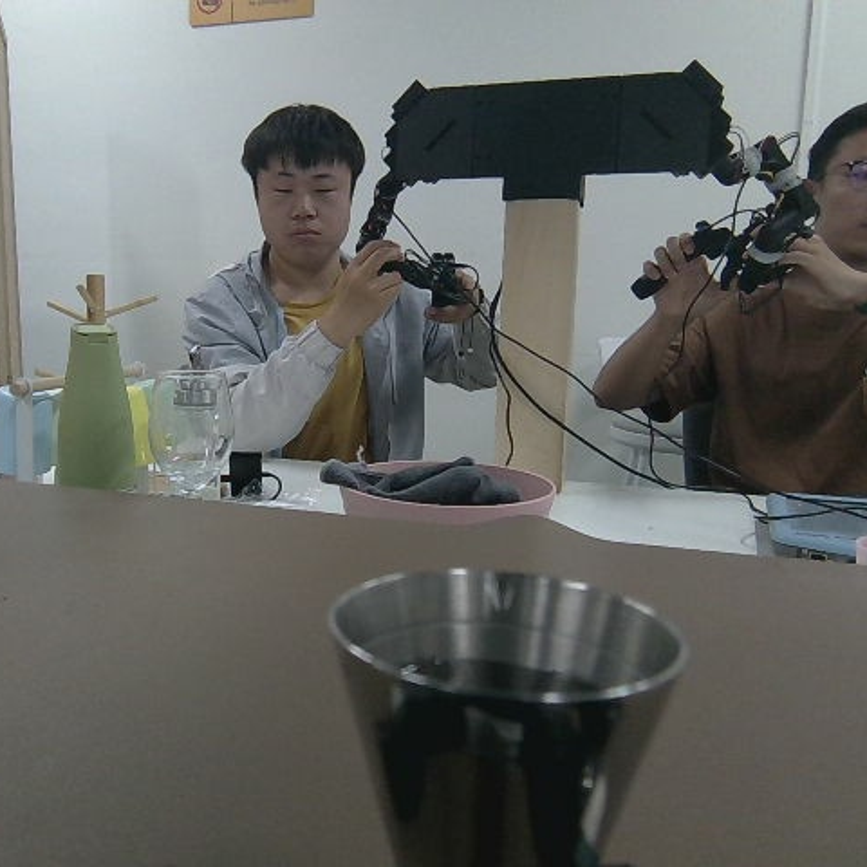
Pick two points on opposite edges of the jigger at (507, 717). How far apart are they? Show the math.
Real size ~ 3.7 cm
Edges: (356, 717), (658, 717)
Size in pixels = 658 - 356 = 302 px
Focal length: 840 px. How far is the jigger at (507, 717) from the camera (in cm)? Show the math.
Depth = focal length * real size / size in pixels = 840 * 3.7 / 302 = 10.3 cm
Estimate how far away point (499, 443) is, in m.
1.156
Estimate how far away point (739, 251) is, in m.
1.172
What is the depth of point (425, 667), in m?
0.133
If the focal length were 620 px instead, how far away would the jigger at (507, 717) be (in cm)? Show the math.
Depth = focal length * real size / size in pixels = 620 * 3.7 / 302 = 7.6 cm
